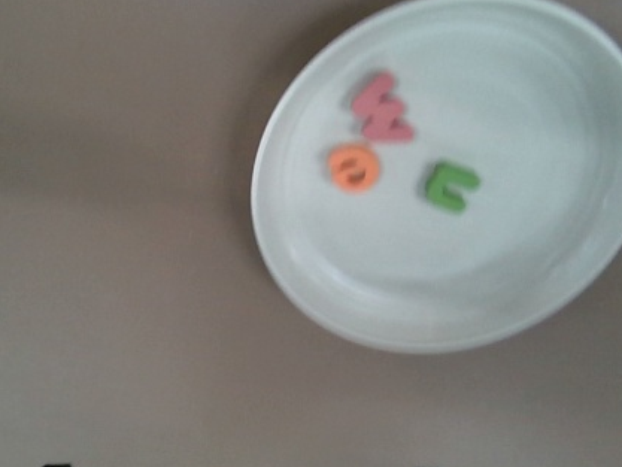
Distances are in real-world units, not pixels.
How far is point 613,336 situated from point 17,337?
388mm

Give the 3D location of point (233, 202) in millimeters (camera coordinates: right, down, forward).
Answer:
(-43, -17, 320)

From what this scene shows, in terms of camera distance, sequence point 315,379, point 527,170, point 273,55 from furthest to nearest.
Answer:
1. point 315,379
2. point 527,170
3. point 273,55

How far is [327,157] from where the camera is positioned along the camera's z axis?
0.987 ft

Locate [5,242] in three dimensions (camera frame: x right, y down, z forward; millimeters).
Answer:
(-179, 5, 330)

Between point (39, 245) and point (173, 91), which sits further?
point (39, 245)

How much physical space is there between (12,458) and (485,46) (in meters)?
0.435

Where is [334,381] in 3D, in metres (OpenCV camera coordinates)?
(0.016, 0.101, 0.390)

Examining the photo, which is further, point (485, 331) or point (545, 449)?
point (545, 449)

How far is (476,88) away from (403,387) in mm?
207

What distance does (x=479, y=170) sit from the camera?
0.309m

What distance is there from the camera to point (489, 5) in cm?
25.6

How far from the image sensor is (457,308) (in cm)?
34.9

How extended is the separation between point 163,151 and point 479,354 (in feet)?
0.780

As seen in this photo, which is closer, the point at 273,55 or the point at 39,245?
the point at 273,55

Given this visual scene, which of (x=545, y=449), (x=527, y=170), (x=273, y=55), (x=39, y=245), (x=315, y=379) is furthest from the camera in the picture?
(x=545, y=449)

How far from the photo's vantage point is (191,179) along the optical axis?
31.2 centimetres

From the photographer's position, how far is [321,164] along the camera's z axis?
0.994 ft

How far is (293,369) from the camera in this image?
1.260 ft

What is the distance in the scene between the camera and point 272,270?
31.4cm

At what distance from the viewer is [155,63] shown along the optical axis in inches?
11.05

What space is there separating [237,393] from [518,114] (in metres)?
0.250
